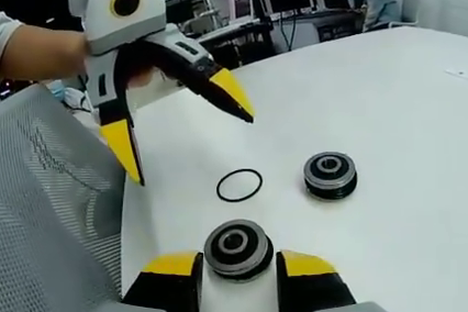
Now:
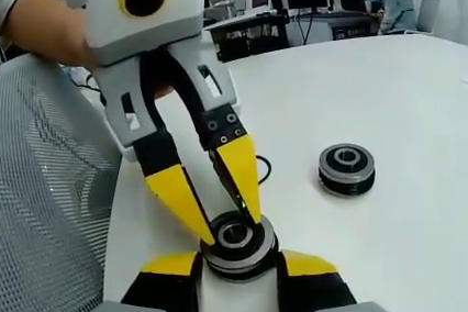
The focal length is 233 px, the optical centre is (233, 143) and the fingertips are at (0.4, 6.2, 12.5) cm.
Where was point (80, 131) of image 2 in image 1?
[78, 154]
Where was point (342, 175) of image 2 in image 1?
[326, 182]
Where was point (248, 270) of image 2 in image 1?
[246, 271]
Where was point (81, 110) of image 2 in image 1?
[78, 135]
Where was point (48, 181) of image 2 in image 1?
[54, 206]
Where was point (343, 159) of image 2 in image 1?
[325, 167]
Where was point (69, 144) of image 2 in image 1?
[69, 169]
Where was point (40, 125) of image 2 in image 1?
[40, 154]
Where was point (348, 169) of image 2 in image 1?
[331, 176]
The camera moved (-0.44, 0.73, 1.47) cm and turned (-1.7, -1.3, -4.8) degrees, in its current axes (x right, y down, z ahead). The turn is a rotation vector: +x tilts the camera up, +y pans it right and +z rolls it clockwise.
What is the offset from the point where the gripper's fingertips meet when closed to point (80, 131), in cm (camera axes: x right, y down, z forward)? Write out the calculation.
Same point in image 1: (78, 154)
Lens distortion: too large to triangulate
Estimated depth ≈ 23.6 cm
Right of the camera ≈ -18.3 cm
Down from the camera ≈ -1.5 cm
From the fingertips = (right, down, depth) - fingertips = (-18.3, -1.5, 23.6) - (0.4, 6.2, 12.5) = (-18.7, -7.7, 11.1) cm
Between the fingers? no
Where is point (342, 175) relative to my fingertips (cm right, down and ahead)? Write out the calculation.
Same point in image 1: (326, 182)
Lens distortion: too large to triangulate
Estimated depth ≈ 14.2 cm
Right of the camera ≈ 7.2 cm
Down from the camera ≈ 2.1 cm
From the fingertips = (right, down, depth) - fingertips = (7.2, 2.1, 14.2) - (0.4, 6.2, 12.5) = (6.8, -4.1, 1.7) cm
Between the fingers? no
